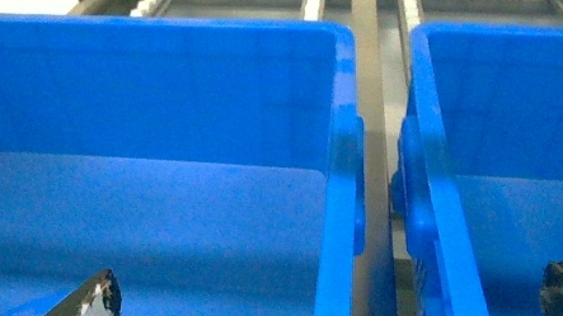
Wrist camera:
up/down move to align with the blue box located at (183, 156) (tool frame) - down 186 mm
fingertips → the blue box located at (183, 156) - 445 mm
